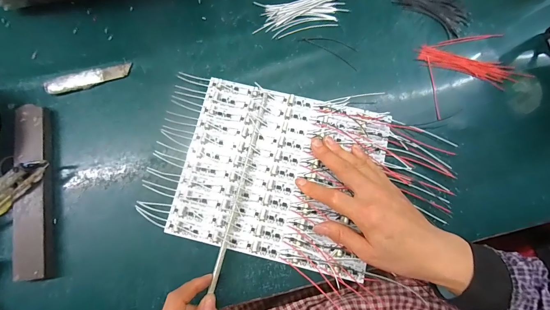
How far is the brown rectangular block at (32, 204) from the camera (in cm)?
33.2
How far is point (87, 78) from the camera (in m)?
0.36
